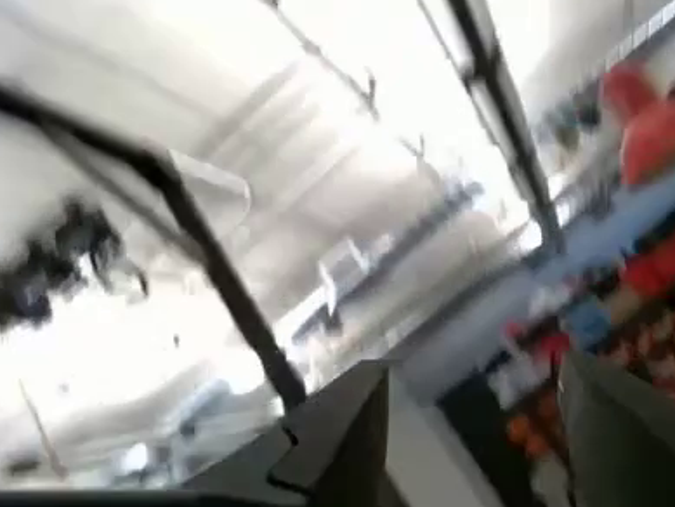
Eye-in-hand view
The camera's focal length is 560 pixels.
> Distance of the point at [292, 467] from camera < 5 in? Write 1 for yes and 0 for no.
1
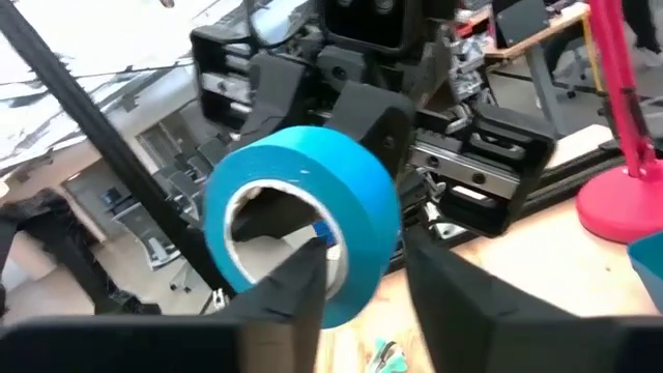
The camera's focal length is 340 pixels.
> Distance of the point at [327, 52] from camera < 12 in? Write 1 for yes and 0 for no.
1
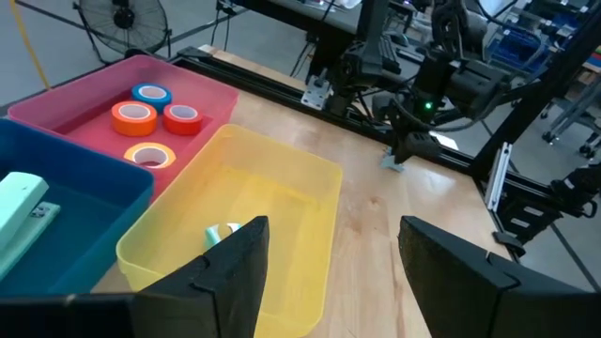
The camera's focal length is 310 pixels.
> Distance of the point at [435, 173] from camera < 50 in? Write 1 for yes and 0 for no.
1
